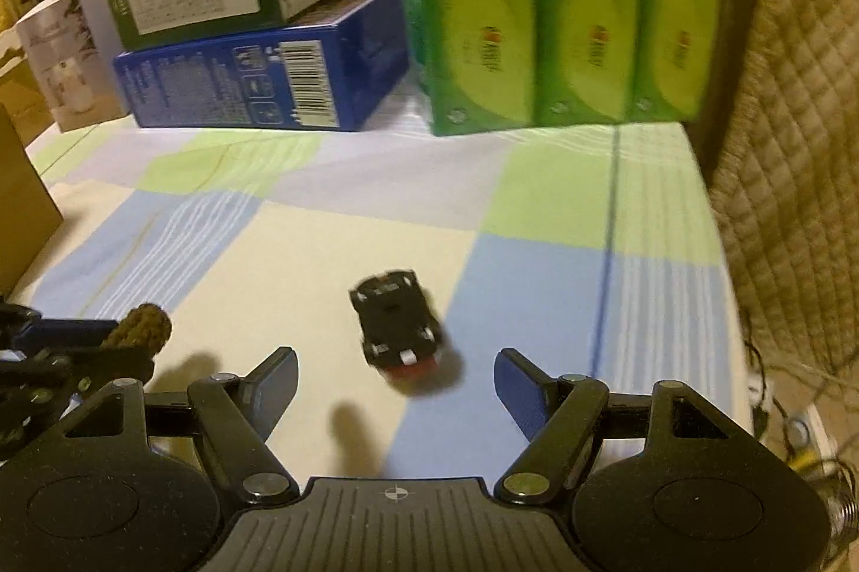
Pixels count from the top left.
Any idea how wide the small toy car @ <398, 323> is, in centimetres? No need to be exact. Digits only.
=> 3
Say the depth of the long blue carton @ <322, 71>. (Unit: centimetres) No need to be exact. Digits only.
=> 31
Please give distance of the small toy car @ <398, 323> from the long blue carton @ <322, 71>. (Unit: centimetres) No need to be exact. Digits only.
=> 21
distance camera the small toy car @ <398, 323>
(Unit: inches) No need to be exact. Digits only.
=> 7
